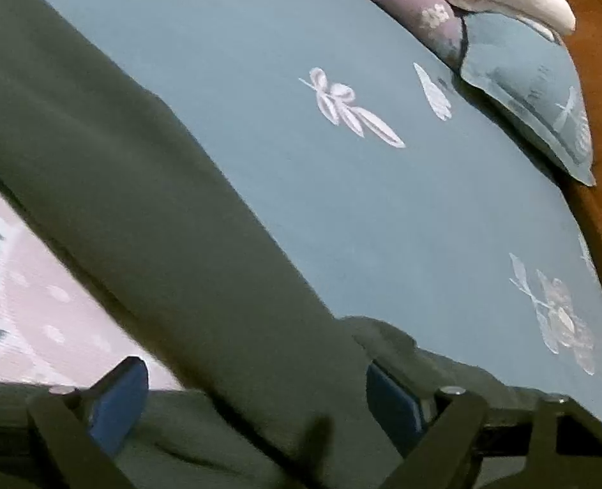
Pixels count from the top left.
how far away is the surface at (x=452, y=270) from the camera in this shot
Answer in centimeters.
Approximately 38.9 cm.
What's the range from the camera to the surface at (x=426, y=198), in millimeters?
The surface at (x=426, y=198) sits about 429 mm away.
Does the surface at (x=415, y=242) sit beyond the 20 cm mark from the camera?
yes
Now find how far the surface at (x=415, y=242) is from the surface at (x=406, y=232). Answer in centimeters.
approx 1.0 cm
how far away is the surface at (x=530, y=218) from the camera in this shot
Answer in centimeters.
Roughly 65.9 cm from the viewpoint.
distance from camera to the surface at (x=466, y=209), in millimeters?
487 mm from the camera.
